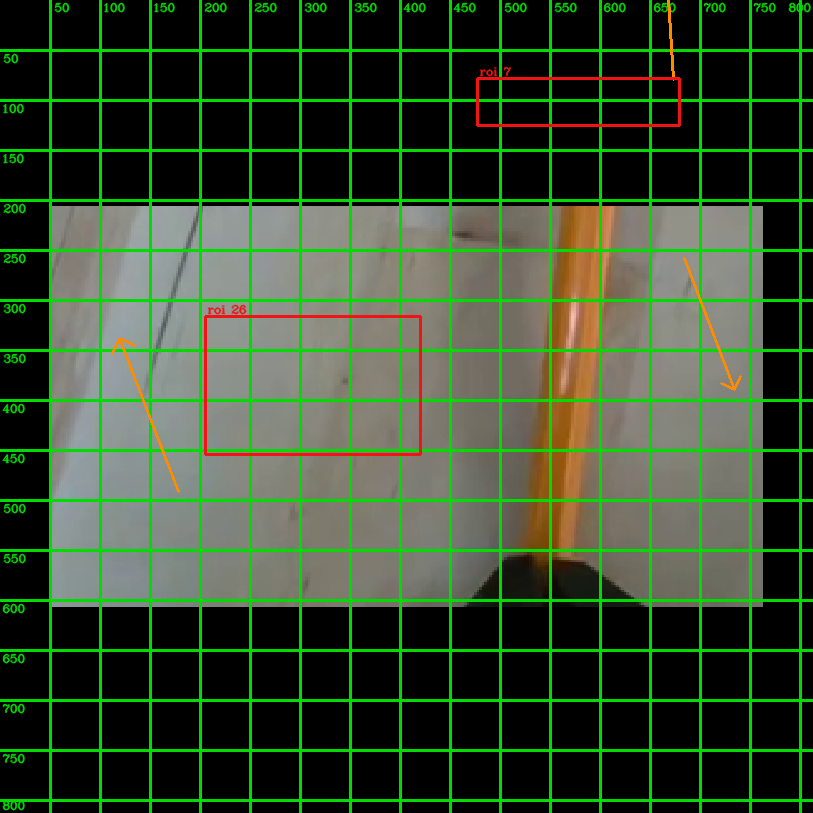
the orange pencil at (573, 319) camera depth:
10.5 cm
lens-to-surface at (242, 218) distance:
12.6 cm
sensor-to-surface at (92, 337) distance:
12.7 cm
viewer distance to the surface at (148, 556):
11.7 cm
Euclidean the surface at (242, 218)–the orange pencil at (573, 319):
5.8 cm
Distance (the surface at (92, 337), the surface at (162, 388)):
1.5 cm
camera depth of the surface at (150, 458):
12.0 cm
